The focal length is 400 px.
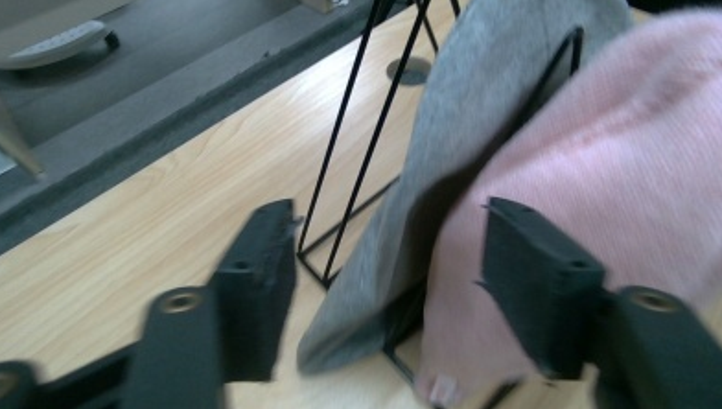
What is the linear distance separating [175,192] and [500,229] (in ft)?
1.028

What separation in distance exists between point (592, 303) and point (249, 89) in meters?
1.375

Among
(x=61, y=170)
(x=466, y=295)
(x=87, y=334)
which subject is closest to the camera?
(x=466, y=295)

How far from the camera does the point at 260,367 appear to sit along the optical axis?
7.8cm

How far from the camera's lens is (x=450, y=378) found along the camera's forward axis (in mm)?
202

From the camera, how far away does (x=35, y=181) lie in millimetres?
1140

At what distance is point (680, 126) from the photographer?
0.347 feet

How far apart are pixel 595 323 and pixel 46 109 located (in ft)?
5.586

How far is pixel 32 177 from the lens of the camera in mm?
1135

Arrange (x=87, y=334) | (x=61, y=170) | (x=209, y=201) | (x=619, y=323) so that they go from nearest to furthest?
(x=619, y=323)
(x=87, y=334)
(x=209, y=201)
(x=61, y=170)

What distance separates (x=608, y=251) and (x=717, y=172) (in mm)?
32

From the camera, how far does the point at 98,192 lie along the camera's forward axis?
111.2cm

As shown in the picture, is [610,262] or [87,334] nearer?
[610,262]

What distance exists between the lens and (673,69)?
109mm

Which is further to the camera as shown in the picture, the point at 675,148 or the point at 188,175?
the point at 188,175

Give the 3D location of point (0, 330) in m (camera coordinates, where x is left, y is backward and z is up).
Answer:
(0.257, -0.276, -0.090)

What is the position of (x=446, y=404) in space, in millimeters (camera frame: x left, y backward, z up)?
(-49, -231, -116)

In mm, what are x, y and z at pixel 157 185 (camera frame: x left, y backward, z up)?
(179, -347, 17)

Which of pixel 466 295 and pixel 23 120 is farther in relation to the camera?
pixel 23 120

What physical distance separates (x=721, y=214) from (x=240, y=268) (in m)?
0.116

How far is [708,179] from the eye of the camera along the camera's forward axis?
102 mm

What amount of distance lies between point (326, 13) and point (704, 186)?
166.2cm

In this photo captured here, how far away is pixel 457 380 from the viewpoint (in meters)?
0.200
